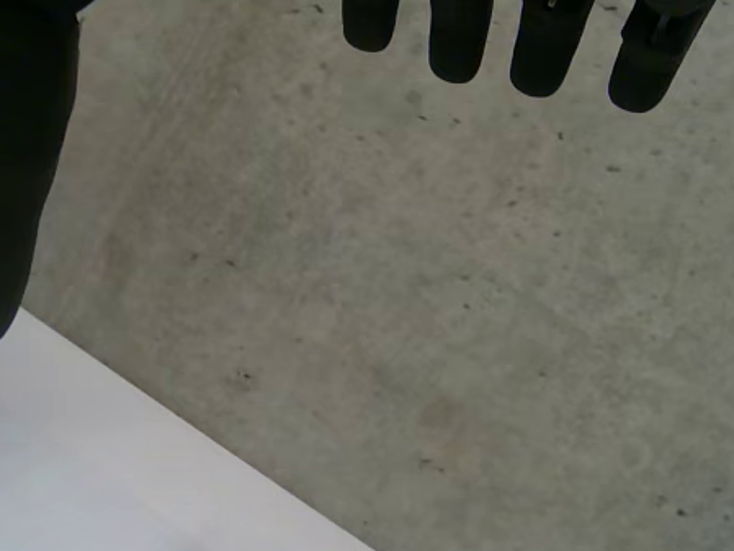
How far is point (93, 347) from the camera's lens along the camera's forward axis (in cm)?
67.5

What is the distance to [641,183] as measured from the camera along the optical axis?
2.023 ft

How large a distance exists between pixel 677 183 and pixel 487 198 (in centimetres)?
17.3

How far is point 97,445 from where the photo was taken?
0.52m

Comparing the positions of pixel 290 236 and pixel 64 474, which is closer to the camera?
pixel 64 474

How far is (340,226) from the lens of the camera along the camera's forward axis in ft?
2.12

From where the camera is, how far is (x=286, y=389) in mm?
658

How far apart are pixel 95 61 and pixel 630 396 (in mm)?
632

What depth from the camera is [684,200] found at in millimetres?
614

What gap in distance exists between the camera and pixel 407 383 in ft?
2.12

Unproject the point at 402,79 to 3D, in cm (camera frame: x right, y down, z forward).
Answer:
(3.4, -18.9, 63.3)

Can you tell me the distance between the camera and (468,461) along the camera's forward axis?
2.113 ft

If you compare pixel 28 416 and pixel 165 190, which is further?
pixel 165 190

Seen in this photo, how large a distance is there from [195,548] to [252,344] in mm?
231

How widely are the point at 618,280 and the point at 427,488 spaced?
277mm

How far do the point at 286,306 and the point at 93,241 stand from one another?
0.716 feet

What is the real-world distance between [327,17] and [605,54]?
0.26 m

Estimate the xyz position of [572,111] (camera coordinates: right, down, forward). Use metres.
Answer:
(0.193, -0.153, 0.620)

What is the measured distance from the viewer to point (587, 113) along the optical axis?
0.62m

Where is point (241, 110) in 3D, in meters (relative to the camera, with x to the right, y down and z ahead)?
(-0.126, -0.165, 0.648)

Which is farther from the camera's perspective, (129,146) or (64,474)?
(129,146)
